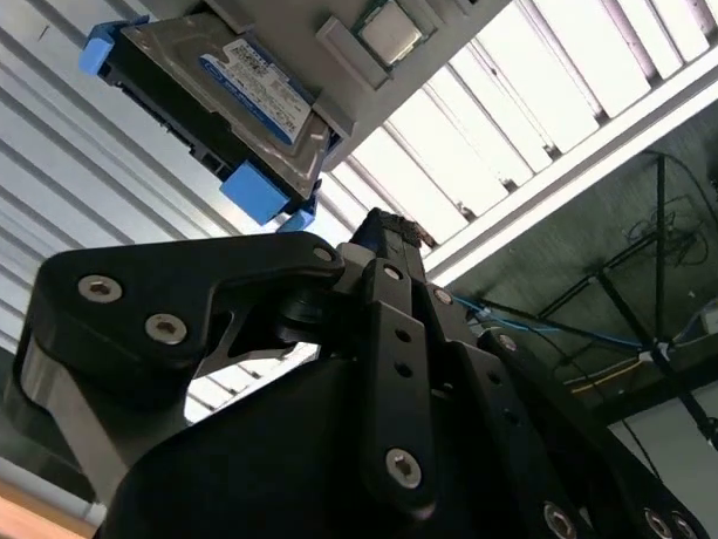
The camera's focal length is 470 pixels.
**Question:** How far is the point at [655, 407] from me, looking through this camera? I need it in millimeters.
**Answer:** Estimated at 1598 mm.

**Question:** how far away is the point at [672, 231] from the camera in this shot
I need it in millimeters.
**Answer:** The point at [672, 231] sits about 1294 mm away.

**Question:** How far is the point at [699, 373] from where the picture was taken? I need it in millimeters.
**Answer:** The depth is 1551 mm.

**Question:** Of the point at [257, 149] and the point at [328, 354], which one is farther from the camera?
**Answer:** the point at [257, 149]

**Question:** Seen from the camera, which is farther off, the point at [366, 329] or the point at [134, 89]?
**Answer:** The point at [134, 89].

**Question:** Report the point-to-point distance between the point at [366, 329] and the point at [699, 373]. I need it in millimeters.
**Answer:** It comes to 1882 mm.

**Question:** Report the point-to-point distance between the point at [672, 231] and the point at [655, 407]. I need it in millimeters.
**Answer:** Around 673 mm.

